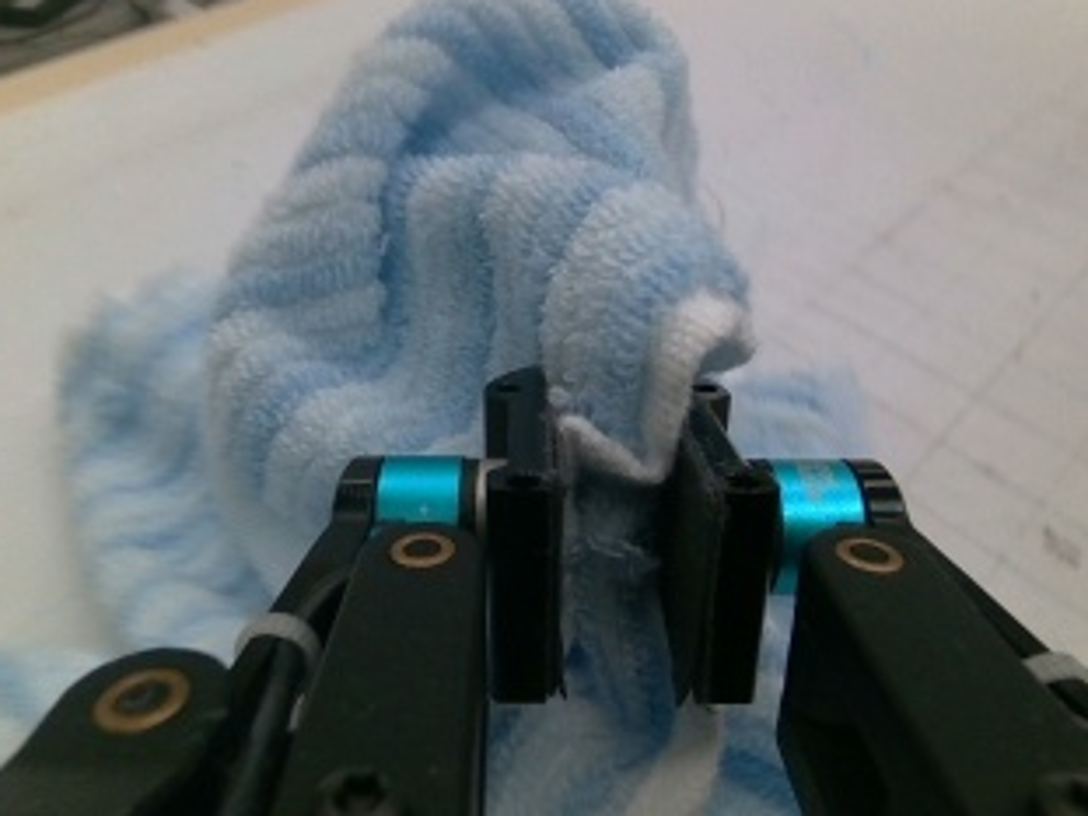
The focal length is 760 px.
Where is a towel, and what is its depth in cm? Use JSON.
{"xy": [481, 243], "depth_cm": 12.0}
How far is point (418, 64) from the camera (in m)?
0.131
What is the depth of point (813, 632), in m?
0.070
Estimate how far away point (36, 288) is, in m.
0.217
